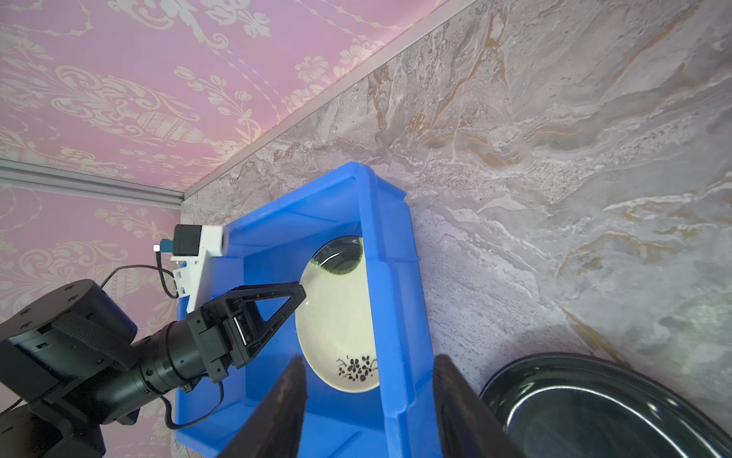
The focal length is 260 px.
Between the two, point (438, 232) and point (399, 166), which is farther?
point (399, 166)

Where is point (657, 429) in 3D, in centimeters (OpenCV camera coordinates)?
(17.5, 11.5, 15.4)

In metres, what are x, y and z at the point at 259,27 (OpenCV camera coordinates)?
(-0.126, -0.216, 0.302)

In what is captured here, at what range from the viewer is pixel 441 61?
0.28 m

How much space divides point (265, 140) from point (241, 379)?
38.3 cm

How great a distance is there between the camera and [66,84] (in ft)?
1.15

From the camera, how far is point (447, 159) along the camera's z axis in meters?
0.26

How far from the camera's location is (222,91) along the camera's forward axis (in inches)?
15.38

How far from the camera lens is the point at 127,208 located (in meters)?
0.65

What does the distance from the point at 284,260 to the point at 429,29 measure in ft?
1.11

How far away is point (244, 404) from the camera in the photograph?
0.39 m

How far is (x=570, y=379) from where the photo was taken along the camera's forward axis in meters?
0.18

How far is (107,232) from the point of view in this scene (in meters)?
0.61

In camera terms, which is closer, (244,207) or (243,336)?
(243,336)

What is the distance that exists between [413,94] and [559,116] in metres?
0.14

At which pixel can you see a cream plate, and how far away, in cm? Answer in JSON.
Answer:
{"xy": [337, 317], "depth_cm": 30.9}

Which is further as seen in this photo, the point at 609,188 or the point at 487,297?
the point at 487,297

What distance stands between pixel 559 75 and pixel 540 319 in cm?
18.5
